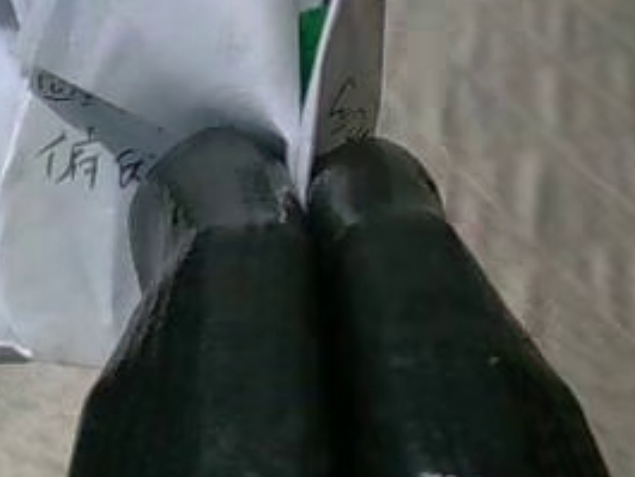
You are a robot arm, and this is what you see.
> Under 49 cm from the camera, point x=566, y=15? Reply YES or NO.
NO
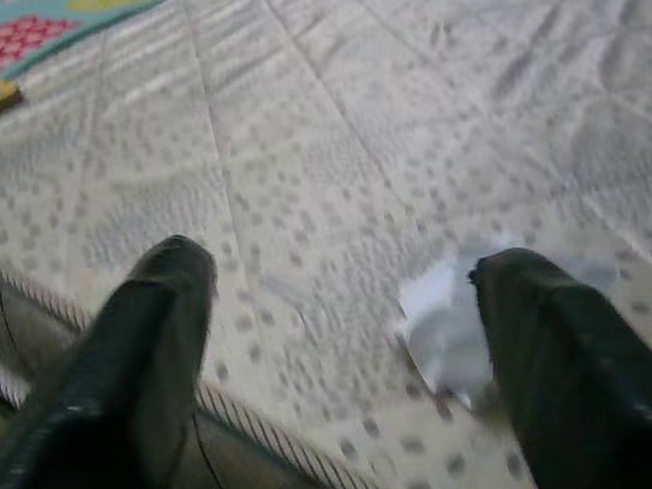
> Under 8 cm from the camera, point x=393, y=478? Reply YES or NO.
NO
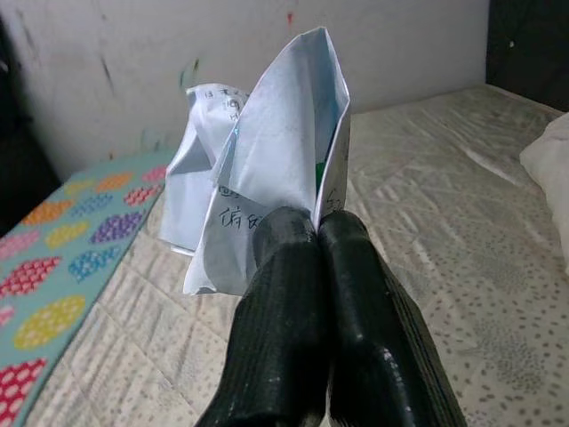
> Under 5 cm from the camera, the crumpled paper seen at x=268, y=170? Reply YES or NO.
NO
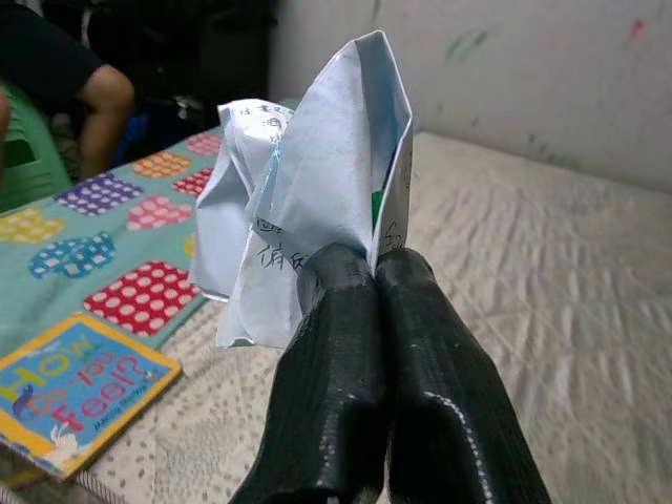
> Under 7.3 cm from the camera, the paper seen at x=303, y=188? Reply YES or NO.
NO
